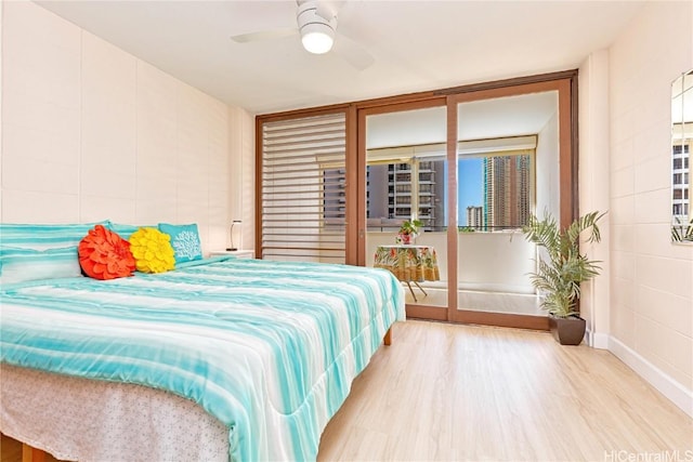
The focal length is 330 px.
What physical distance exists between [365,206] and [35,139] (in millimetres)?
2755

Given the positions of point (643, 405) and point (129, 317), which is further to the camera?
point (643, 405)

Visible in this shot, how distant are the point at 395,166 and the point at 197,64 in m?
3.01

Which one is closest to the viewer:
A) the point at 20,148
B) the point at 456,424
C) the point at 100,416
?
the point at 100,416

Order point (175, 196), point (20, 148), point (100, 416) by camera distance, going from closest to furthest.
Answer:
point (100, 416), point (20, 148), point (175, 196)

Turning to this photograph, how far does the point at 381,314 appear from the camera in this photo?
7.15 feet

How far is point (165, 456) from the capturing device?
0.87 meters

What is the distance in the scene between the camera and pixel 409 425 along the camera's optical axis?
5.23 ft

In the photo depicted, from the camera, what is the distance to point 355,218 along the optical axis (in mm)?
3719

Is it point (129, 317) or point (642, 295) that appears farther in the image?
point (642, 295)

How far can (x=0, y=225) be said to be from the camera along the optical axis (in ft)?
6.02

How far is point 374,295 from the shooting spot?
6.70ft

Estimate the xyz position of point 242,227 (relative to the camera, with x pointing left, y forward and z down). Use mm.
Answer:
(1286, 4012, -40)

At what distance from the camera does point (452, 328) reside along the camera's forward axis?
124 inches

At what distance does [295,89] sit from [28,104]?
211 centimetres

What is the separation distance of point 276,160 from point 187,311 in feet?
10.4

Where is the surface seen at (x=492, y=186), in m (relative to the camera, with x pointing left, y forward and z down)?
(-1.86, 4.16, -0.57)

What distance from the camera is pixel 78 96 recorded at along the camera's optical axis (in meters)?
2.36

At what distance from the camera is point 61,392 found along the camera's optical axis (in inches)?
40.4

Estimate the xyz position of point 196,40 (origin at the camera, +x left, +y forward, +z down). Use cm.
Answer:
(116, 252, -147)

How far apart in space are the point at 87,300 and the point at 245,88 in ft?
8.76

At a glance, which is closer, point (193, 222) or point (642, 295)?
point (642, 295)

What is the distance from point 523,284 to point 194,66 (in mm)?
4288
